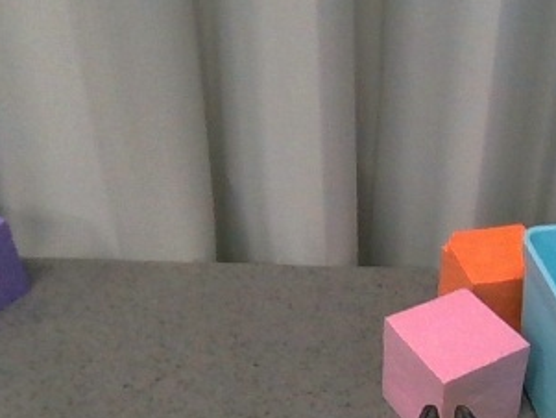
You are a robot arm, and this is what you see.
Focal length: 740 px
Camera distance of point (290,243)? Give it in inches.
It's 22.2 in away.

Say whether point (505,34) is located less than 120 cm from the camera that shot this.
Yep

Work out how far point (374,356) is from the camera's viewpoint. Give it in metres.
The depth is 0.466 m.

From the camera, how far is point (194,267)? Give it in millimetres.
It's 567 mm away.

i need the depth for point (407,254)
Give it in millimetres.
593 mm, roughly.

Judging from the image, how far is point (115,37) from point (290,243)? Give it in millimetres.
~192 mm

